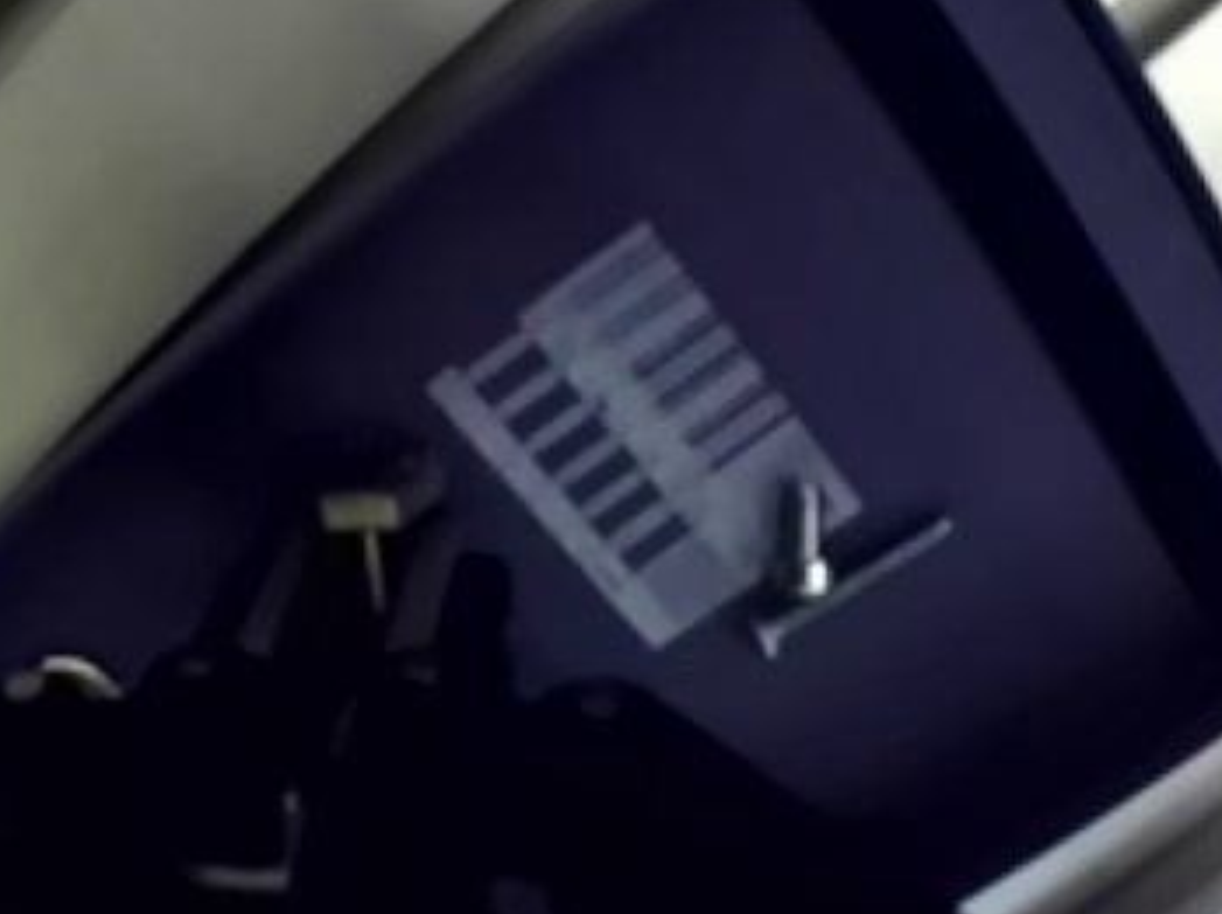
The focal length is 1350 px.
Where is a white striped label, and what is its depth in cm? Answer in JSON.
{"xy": [635, 421], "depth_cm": 17.5}
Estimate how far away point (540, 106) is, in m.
0.158
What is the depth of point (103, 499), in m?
0.178
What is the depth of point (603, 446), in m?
0.176
